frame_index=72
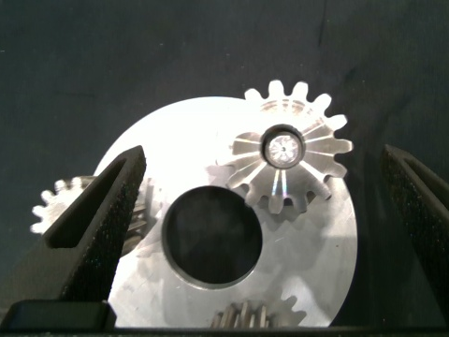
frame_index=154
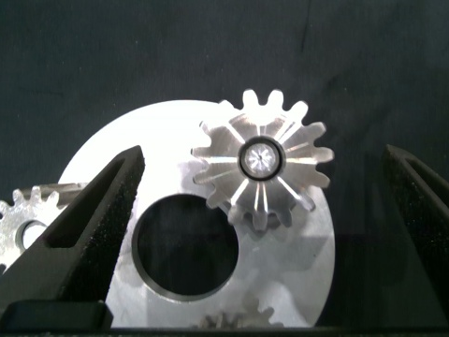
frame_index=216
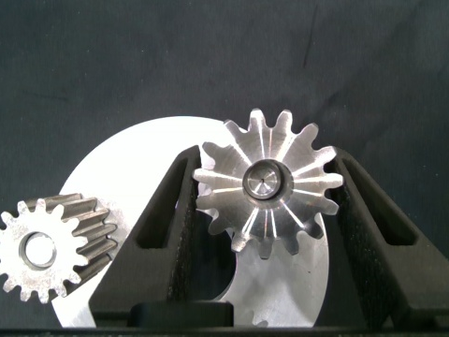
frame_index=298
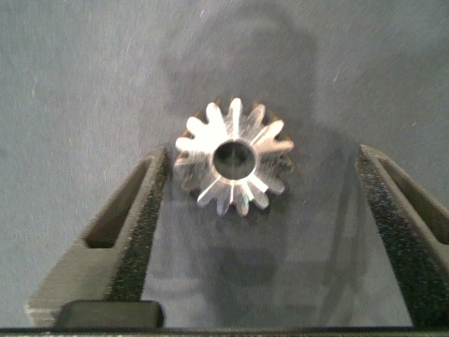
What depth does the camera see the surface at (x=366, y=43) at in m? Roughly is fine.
0.12
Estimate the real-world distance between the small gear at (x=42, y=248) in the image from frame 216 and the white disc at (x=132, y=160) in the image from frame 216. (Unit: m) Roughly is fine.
0.05
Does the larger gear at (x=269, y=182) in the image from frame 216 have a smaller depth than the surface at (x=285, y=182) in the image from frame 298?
Yes
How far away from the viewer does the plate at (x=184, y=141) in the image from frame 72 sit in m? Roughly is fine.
0.15
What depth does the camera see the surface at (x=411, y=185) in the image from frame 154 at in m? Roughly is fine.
0.10
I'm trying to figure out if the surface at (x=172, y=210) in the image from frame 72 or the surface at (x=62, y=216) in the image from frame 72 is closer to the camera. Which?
surface at (x=62, y=216) in the image from frame 72
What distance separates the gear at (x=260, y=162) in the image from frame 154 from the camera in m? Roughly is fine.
0.10
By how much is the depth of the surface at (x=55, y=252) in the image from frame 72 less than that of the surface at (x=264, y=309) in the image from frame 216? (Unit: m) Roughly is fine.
0.06
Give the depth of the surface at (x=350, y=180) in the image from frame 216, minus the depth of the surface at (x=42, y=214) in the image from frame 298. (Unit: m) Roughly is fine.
-0.05
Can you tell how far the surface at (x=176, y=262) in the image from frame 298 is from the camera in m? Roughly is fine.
0.15
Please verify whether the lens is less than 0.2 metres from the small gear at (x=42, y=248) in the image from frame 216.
Yes
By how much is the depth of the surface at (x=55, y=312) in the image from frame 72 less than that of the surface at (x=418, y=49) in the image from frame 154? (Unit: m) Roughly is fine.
0.08
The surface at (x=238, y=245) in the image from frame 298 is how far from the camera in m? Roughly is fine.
0.14
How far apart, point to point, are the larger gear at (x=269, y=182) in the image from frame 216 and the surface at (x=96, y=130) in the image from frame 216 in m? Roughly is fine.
0.10
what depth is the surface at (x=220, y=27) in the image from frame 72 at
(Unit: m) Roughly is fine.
0.16
